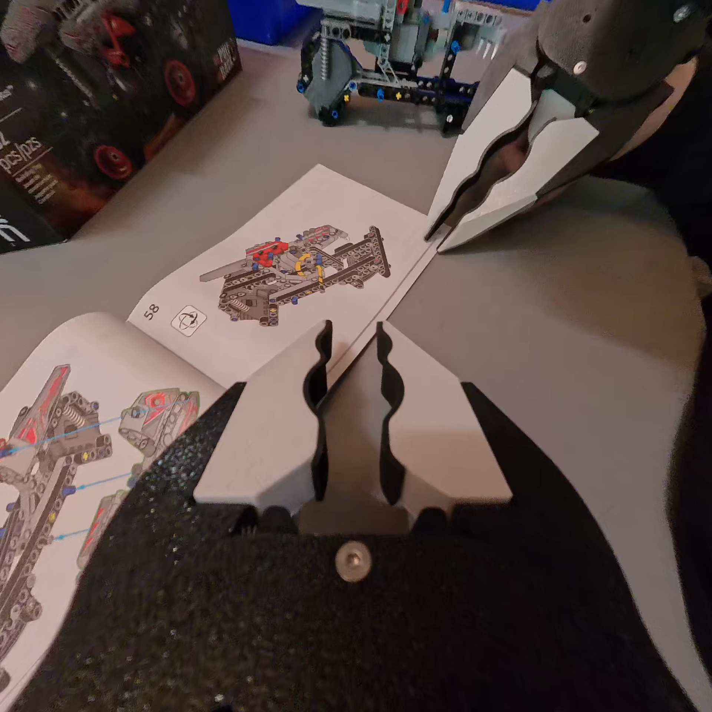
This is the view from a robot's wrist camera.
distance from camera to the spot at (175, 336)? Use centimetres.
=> around 17.3 cm
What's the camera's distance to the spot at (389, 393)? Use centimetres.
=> around 10.7 cm
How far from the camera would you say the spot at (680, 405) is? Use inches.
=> around 7.0 in
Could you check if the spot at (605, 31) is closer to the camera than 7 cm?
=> no
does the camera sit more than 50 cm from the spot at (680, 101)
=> no
